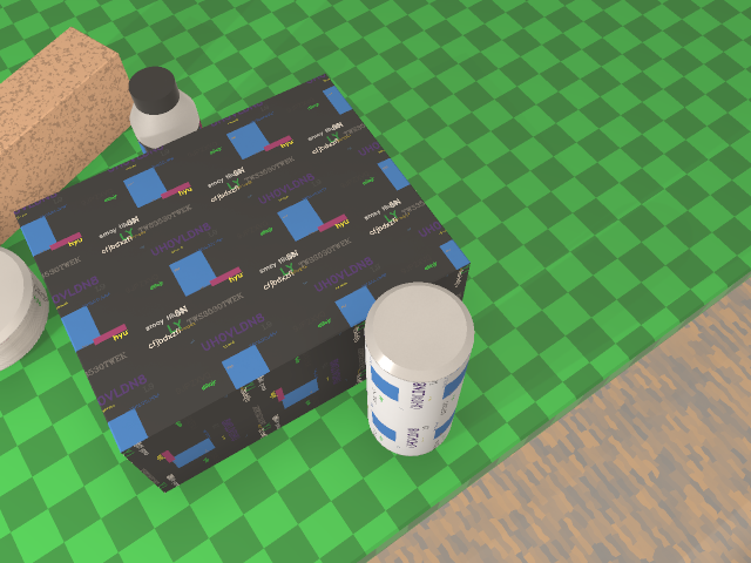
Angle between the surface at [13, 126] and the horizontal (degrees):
0
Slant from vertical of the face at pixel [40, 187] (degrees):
0
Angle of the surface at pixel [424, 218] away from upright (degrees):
90
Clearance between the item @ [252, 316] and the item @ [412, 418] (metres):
0.009
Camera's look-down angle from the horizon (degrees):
61
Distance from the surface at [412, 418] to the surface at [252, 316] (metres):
0.103
